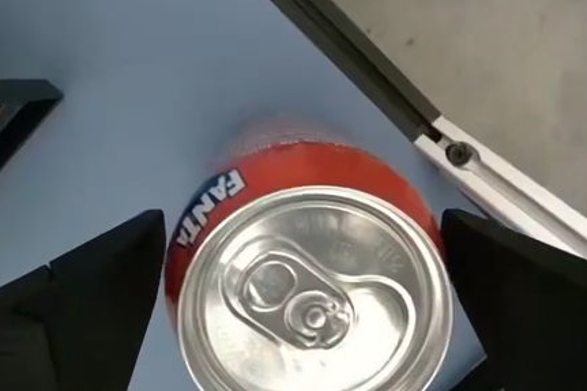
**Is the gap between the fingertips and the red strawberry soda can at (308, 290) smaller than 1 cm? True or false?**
false

